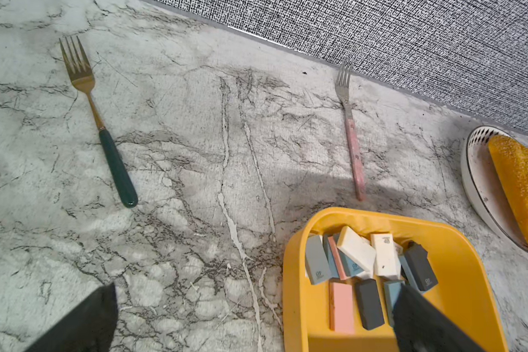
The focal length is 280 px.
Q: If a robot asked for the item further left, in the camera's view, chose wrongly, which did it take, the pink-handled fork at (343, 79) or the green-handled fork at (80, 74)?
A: The pink-handled fork
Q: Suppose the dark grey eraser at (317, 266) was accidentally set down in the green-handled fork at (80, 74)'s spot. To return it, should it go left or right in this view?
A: Right
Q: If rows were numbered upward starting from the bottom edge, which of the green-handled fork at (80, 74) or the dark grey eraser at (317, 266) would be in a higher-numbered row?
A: The green-handled fork
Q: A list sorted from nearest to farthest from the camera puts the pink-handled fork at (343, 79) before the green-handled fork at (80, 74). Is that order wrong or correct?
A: Wrong
